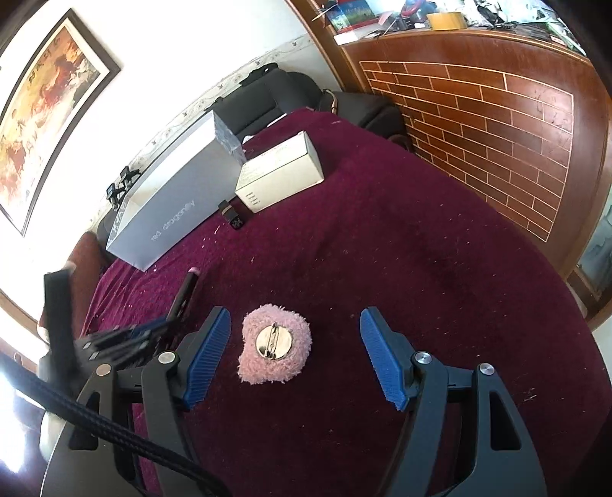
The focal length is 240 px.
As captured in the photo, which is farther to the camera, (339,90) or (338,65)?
(339,90)

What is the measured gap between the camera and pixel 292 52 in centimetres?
114.3

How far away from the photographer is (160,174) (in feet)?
1.45

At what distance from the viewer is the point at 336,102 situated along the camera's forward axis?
102.4cm

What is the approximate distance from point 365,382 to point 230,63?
1675 millimetres

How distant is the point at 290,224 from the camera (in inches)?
9.84

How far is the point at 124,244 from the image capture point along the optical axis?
0.34m

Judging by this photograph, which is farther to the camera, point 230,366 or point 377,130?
point 377,130

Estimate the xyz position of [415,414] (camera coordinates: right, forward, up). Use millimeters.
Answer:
(34, 48, -46)

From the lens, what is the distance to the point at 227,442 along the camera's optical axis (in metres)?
0.13

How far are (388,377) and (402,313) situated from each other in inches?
2.79

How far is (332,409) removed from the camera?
4.73 inches

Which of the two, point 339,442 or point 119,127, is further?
point 119,127

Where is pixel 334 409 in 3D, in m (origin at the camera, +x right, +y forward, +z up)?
(0.024, 0.120, -0.096)

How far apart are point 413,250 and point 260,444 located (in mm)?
177

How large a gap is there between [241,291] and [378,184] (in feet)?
0.56

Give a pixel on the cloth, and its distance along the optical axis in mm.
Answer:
(421, 268), 146 mm

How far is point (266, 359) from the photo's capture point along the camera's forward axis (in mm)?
140

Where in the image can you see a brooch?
(274, 344)
